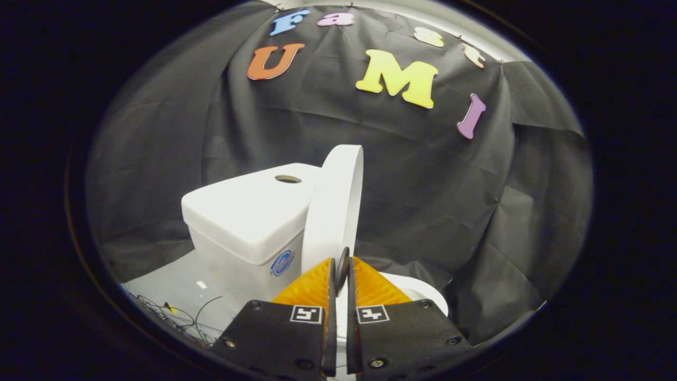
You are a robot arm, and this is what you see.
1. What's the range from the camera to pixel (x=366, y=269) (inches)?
4.7 in
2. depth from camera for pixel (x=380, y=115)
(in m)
0.747 m
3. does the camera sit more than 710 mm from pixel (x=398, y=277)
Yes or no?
no
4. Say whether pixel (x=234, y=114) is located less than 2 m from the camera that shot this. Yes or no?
yes
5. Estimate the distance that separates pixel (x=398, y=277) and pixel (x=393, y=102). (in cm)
87.3 cm
